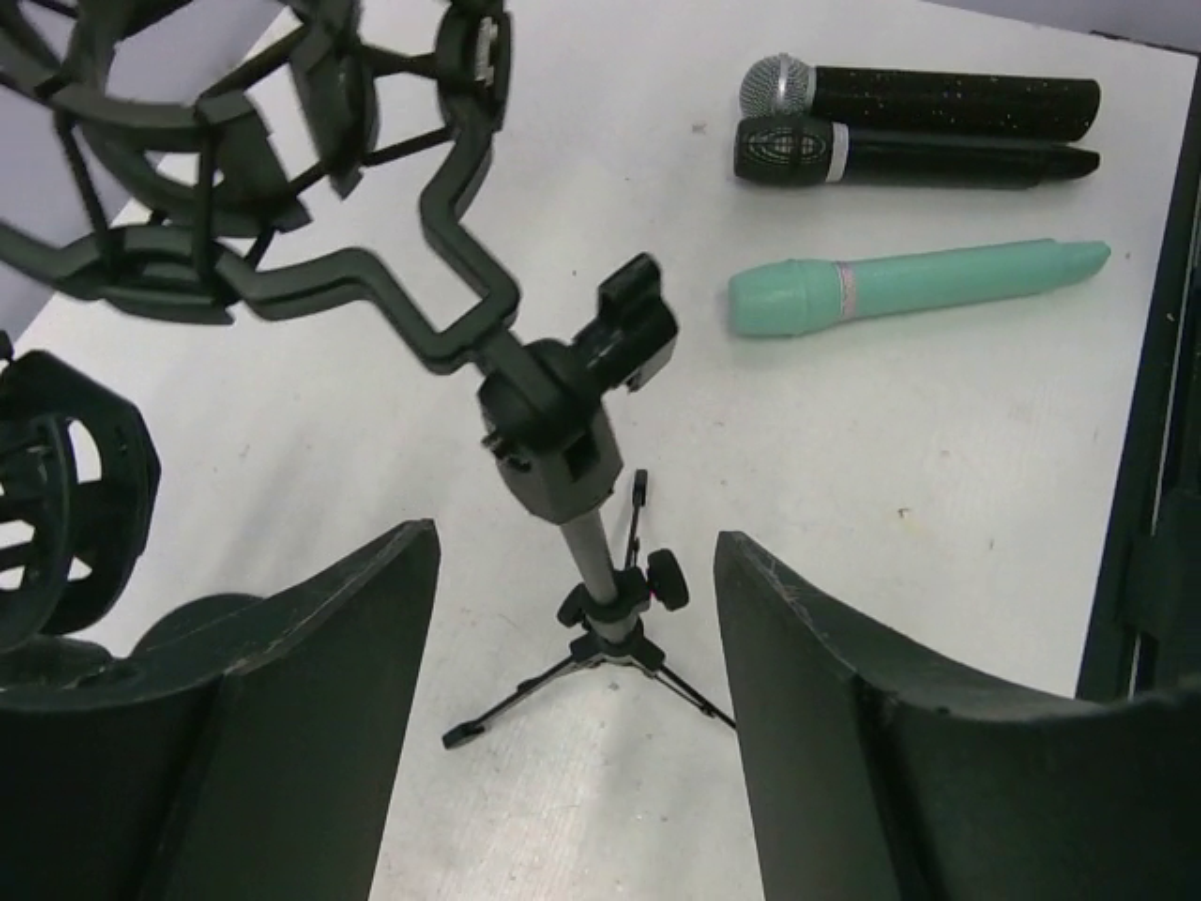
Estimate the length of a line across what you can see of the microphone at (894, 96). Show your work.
Real span ≈ 23.2 cm
Edge pixels: (742, 84), (1096, 113)
Span in the image = sqrt((1096 - 742)^2 + (113 - 84)^2) = 355 px
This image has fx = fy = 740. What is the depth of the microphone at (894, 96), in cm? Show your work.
Distance from the camera = focal length * real span / span in the image = 740 * 23.2 / 355 = 48.4 cm
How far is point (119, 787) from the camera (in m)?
0.055
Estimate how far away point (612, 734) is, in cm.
38.7
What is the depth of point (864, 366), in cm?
45.7
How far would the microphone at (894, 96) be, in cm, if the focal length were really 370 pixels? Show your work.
Distance from the camera = focal length * real span / span in the image = 370 * 23.2 / 355 = 24.2 cm
